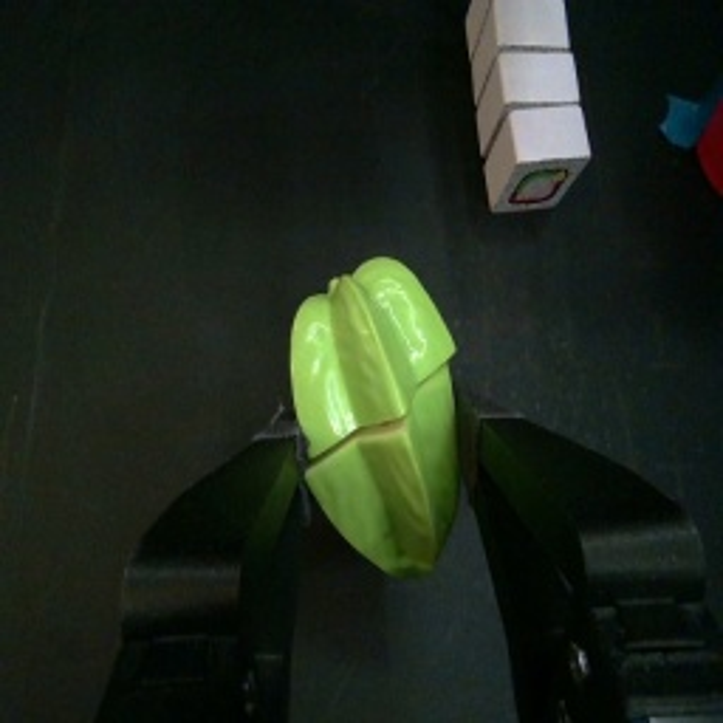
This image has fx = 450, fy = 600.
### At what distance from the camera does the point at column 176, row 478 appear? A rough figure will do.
7 in

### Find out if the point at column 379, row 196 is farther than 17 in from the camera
No

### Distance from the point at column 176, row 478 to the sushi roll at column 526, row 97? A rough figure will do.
8 in

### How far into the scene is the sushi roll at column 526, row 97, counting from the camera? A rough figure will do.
8 in

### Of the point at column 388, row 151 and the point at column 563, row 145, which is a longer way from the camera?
The point at column 388, row 151

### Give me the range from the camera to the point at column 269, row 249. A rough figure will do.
8 in

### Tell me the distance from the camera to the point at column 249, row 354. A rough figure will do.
8 in

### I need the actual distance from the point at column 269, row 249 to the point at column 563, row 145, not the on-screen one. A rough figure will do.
5 in

